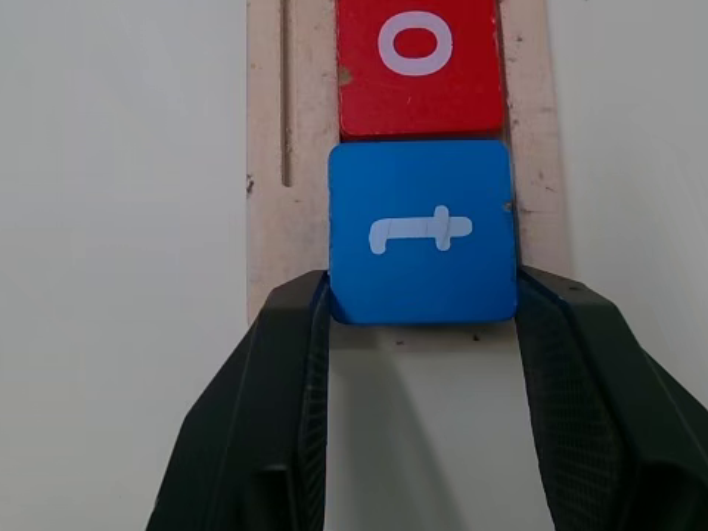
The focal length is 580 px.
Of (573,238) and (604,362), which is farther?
(573,238)

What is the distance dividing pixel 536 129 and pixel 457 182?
0.034 metres

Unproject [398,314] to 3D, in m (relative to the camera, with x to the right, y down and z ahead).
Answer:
(0.007, 0.008, 0.095)

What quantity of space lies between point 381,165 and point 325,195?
0.023 meters

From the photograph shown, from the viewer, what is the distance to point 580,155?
120 millimetres

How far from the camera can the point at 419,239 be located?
0.315 feet

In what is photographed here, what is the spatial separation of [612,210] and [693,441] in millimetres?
67

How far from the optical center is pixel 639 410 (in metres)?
0.064

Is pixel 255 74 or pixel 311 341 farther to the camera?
pixel 255 74

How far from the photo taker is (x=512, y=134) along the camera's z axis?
120 millimetres

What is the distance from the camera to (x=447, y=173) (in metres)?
0.097

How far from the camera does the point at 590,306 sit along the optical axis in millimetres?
77

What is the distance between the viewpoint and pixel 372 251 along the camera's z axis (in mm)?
96

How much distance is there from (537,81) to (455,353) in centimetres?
6.0

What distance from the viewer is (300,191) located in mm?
119

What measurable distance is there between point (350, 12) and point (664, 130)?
0.071 meters

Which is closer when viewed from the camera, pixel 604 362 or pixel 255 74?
pixel 604 362

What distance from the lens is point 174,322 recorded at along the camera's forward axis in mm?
123

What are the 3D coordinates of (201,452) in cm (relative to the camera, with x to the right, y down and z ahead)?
(-1.6, 2.0, 6.4)

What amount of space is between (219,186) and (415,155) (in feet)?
0.149

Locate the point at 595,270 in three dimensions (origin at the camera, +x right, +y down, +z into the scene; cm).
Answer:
(5.0, 0.1, 11.9)
